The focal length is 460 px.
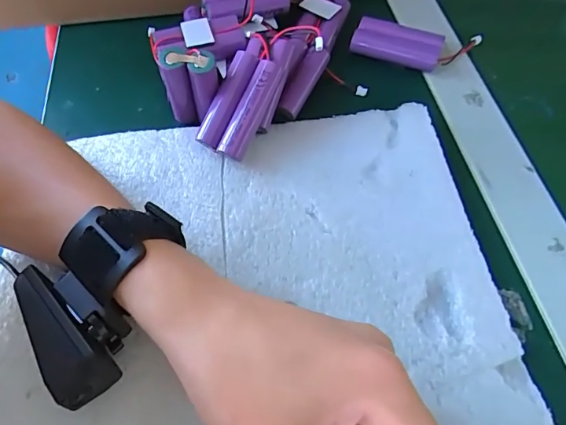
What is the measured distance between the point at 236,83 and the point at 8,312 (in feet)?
0.645

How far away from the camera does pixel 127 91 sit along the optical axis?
0.344m

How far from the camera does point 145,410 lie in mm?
221

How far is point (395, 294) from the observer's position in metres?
0.270

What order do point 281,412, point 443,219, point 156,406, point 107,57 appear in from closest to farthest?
point 281,412 → point 156,406 → point 443,219 → point 107,57

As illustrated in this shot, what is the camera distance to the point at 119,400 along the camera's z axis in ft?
0.727

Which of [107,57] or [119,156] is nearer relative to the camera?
[119,156]

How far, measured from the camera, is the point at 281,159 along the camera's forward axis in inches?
12.33

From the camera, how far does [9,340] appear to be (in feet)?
0.754

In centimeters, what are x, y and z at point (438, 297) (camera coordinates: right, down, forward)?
(8.2, 4.6, 27.3)

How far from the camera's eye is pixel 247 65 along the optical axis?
0.965 ft

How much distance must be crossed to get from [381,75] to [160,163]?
7.46 inches

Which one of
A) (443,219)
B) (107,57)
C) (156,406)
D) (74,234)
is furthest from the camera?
(107,57)

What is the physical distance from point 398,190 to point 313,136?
0.223ft

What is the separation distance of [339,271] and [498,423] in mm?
100

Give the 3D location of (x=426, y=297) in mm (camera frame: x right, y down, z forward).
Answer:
(76, 46, 272)

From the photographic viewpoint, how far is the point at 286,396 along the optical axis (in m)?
0.168

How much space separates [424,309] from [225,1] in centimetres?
26.2

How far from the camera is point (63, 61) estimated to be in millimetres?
359

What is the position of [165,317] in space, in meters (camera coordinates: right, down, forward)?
(-0.047, 0.041, 0.177)

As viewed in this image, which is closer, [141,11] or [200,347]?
[200,347]

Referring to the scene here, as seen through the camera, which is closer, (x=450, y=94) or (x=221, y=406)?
(x=221, y=406)
